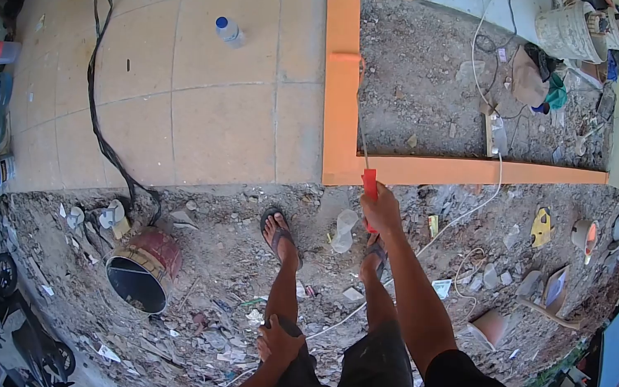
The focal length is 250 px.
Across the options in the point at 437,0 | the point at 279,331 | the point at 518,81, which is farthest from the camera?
the point at 518,81

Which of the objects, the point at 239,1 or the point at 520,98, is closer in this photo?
the point at 239,1

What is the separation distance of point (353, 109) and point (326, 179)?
10.63 inches

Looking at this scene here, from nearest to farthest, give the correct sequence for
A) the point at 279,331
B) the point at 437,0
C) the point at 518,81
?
the point at 279,331 → the point at 437,0 → the point at 518,81

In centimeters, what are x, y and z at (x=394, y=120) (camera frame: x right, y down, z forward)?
(33.7, -29.2, 94.5)

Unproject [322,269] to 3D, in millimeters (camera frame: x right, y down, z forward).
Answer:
(57, 344, 1117)

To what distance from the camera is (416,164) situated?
3.339ft

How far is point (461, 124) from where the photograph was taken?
94.9cm

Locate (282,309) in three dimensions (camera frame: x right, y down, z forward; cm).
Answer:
(-8.2, 33.8, 68.8)

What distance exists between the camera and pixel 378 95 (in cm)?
89.5

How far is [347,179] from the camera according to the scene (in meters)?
0.92

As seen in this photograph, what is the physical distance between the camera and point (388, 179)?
1053 millimetres

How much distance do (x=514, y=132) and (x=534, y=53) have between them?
1.524 ft

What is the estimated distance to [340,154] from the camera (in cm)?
88.2

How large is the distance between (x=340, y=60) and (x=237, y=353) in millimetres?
1606

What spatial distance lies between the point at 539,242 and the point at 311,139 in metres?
1.63

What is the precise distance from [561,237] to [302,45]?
211.3 centimetres

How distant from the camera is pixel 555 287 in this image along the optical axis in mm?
1194

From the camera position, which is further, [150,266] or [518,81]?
[518,81]

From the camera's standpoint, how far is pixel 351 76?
0.78 m

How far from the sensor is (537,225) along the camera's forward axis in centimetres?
114.7

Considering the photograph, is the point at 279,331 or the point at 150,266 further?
the point at 150,266

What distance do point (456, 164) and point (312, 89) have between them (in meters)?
0.73
